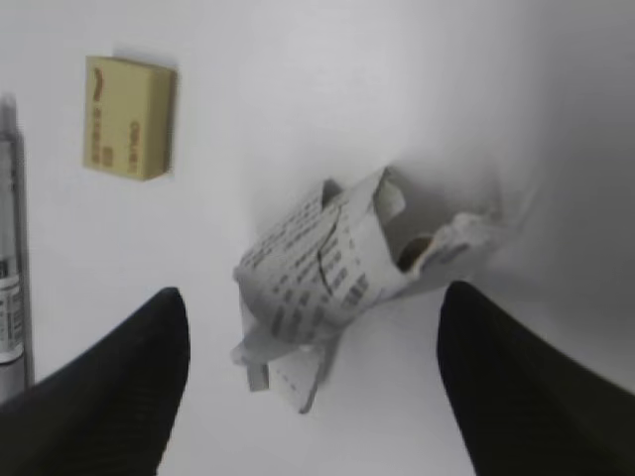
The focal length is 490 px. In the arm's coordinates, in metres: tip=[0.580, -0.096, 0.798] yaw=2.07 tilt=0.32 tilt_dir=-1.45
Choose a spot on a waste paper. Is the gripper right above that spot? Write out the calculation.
Waste paper: at (342, 267)
Going straight down, the gripper lands at: (314, 322)
Gap right in the image ~ 0.009 m
Gap up in the image ~ 0.021 m
Image right, in the arm's axes = (cos(yaw), sin(yaw)) = (cos(2.07), sin(2.07)) = (-0.479, 0.878)
Image up, in the arm's axes = (-sin(yaw), cos(yaw)) = (-0.878, -0.479)
Move = gap right * image right + gap up * image up = 0.009 * (-0.479, 0.878) + 0.021 * (-0.878, -0.479) = (-0.023, -0.002) m
New position = tip + move = (0.580, -0.096) + (-0.023, -0.002) = (0.557, -0.098) m
Length of the move = sqrt((-0.023)**2 + (-0.002)**2) = 0.023 m
Lined up (within 0.02 m)? 0.023 >= 0.02, so no
